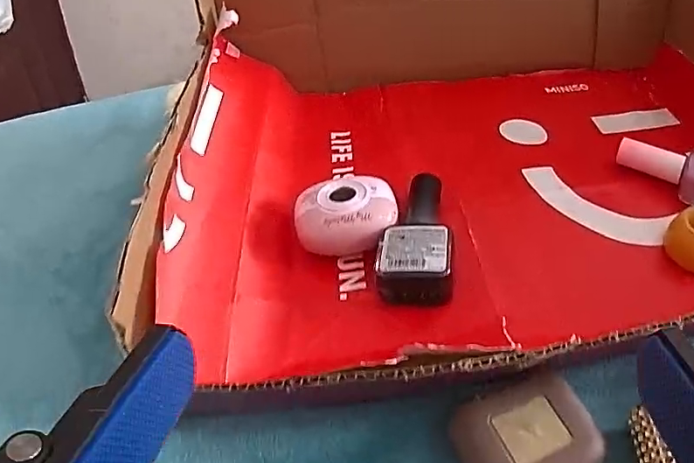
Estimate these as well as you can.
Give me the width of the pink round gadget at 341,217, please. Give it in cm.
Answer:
about 5.1 centimeters
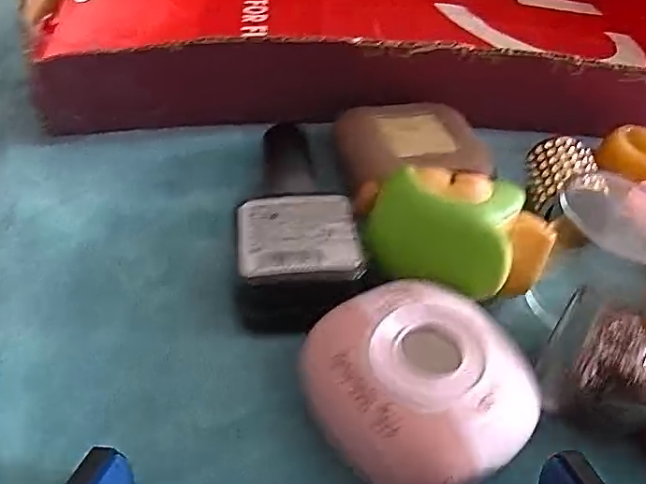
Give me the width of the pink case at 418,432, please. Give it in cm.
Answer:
about 4.5 centimeters
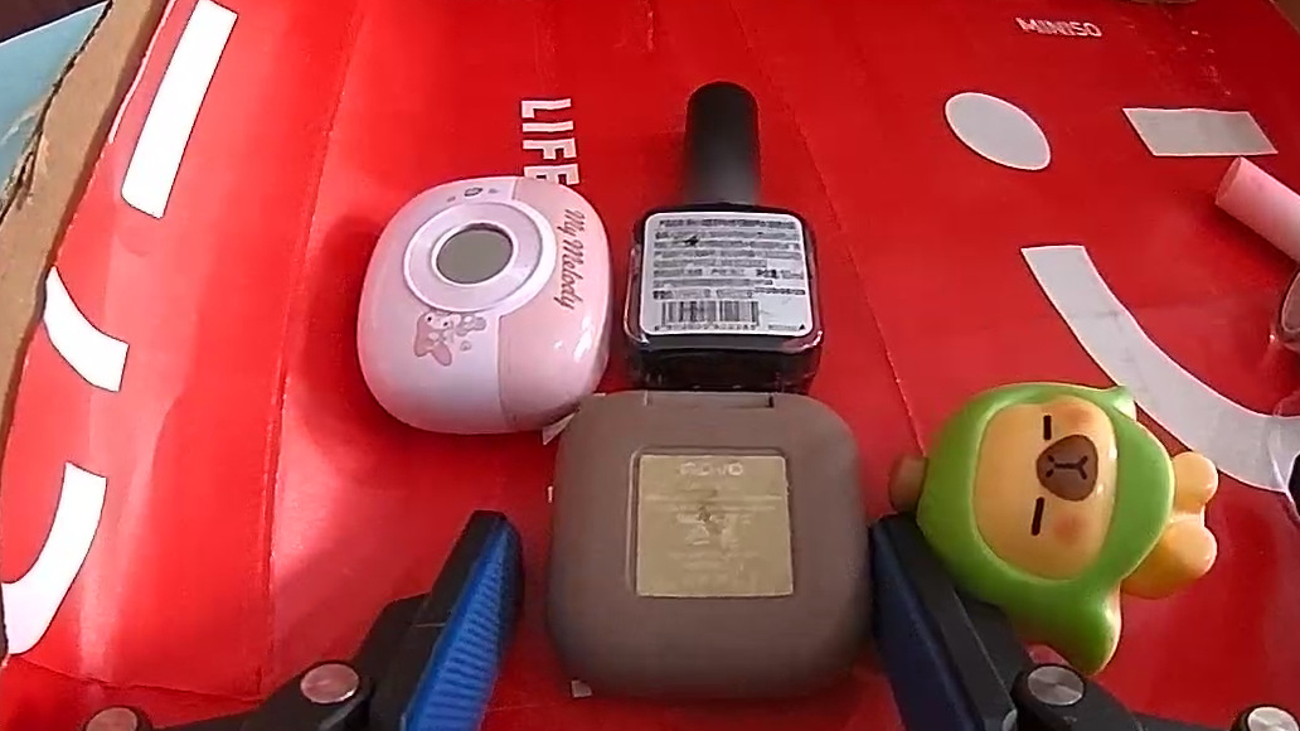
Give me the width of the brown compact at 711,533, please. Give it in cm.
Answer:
about 4.5 centimeters
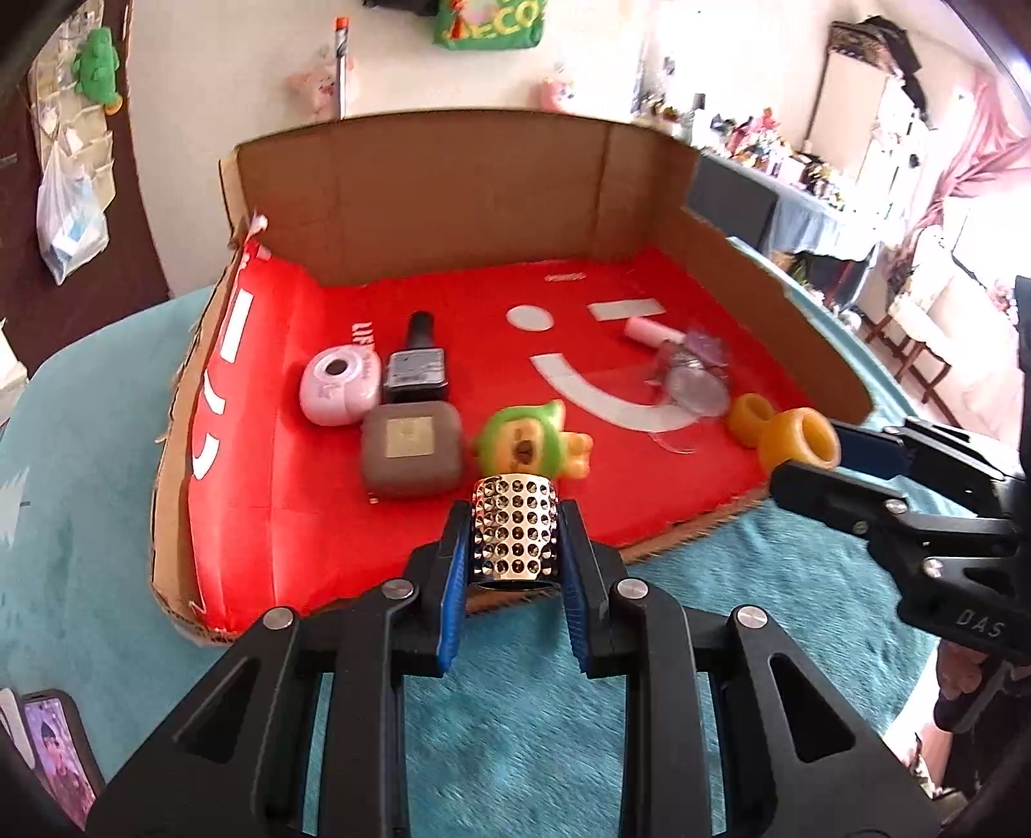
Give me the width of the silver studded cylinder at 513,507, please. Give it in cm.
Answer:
about 2.3 centimeters
